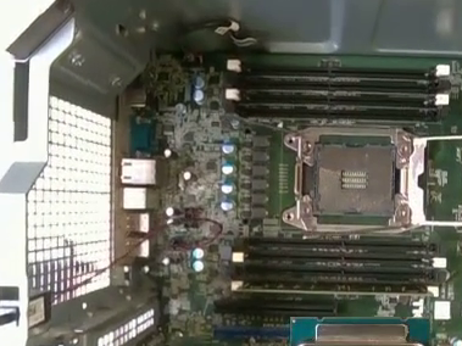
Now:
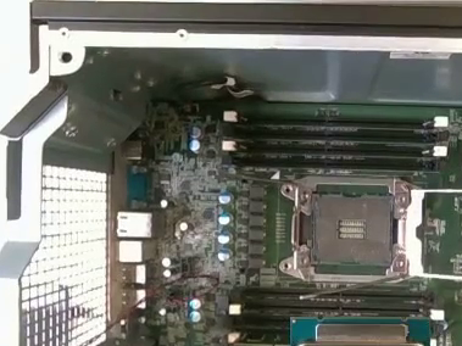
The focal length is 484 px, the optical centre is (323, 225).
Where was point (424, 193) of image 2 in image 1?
[427, 141]
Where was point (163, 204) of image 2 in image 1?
[167, 153]
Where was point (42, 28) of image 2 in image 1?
out of view
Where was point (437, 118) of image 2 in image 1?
[438, 67]
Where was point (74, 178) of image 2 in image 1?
[80, 116]
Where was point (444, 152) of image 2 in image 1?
[446, 101]
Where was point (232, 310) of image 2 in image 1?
[235, 257]
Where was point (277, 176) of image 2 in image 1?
[280, 126]
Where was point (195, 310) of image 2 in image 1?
[198, 259]
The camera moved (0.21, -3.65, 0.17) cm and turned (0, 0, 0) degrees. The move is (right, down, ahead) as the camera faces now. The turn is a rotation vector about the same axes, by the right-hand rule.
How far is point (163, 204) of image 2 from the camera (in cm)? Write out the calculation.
In image 1: (167, 153)
Lens distortion: small
Without the rotation = (167, 153) rotated by (0, 0, 0) degrees = (167, 153)
Shift in y = 153 - 204 = -51 px
Pixels from centre = 153 - 225 = -72 px
Depth = (focal length * move down - pixels from centre * move ahead) / shift = (484 * (-3.65) - (-72) * 0.17) / (-51) = (-1766.6 - (-12.24)) / (-51) = -1754.36 / (-51) = 34.4 cm
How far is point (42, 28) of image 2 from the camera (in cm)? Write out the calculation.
In image 1: out of view, so can't triangulate
Depth by eye: about 20.2 cm
